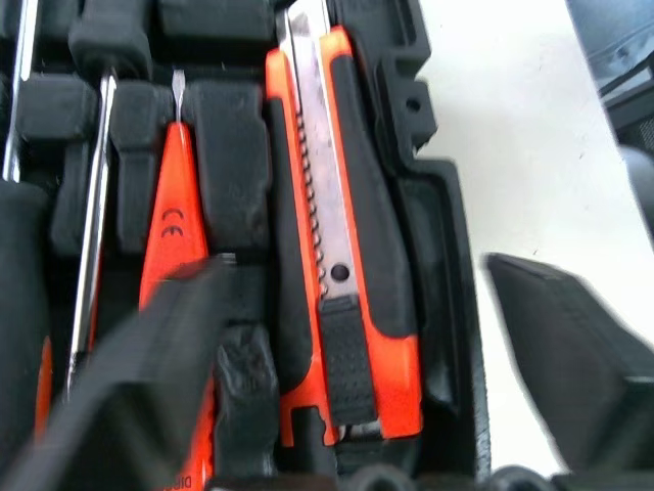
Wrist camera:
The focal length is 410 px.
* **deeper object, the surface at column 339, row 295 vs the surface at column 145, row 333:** surface at column 339, row 295
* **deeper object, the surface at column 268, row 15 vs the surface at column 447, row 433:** surface at column 268, row 15
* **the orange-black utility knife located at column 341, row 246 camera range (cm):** 11.1
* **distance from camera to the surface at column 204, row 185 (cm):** 10.9
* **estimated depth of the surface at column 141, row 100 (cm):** 11.1
